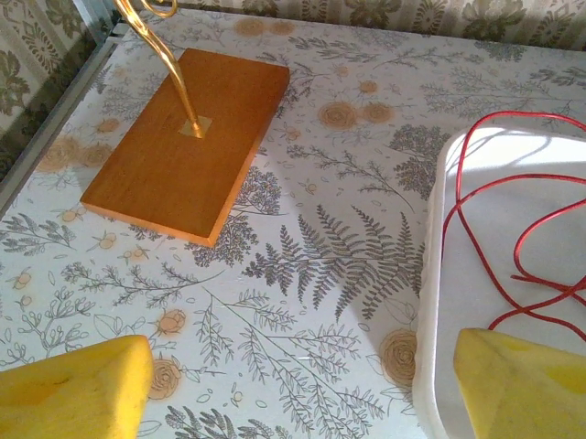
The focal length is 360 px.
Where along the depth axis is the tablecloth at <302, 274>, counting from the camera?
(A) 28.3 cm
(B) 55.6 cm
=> A
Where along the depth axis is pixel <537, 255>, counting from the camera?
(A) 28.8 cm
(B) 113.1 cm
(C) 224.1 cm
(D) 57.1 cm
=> A
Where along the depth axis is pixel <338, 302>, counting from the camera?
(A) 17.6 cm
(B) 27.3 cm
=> B
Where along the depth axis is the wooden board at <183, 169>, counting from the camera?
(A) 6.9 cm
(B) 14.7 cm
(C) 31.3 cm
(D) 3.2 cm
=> C
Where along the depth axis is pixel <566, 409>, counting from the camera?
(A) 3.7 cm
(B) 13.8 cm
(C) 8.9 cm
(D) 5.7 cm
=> D
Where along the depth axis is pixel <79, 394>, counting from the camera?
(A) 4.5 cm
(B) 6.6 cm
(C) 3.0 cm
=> B
